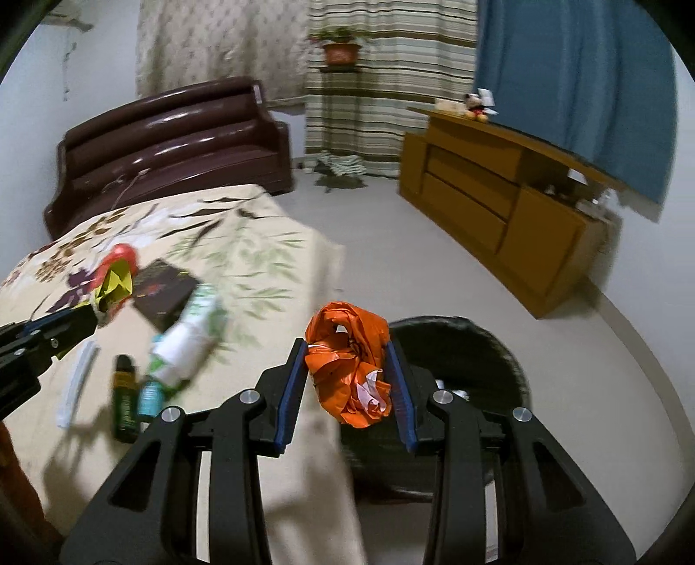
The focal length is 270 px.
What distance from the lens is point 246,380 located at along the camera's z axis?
0.169 m

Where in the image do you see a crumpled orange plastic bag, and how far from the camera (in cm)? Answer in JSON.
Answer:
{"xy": [349, 363], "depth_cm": 10.8}

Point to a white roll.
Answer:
(75,384)

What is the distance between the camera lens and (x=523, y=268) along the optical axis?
3.352 feet

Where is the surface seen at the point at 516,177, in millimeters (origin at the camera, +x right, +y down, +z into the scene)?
(711, -435, 907)

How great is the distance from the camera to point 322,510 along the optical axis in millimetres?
120

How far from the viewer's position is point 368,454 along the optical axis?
252 mm

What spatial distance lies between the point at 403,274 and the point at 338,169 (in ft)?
3.607

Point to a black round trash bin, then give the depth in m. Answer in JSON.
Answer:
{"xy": [469, 360], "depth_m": 0.348}

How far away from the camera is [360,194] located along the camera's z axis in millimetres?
1943

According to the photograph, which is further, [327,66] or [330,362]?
[327,66]

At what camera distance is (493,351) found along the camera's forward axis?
31.7 cm

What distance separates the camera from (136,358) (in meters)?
0.171

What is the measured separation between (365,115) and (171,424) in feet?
7.471

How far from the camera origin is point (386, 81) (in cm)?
168.7

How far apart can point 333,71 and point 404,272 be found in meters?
1.552

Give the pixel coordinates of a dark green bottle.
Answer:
[124, 399]

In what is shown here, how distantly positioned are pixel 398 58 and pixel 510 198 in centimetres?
149.5

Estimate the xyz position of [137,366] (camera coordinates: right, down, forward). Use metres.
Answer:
(-0.178, 0.072, 0.166)

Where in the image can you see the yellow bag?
(113, 285)

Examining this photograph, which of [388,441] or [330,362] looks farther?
[388,441]

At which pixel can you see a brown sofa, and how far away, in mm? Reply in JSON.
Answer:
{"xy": [173, 139], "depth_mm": 1593}

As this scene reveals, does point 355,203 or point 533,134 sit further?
point 355,203
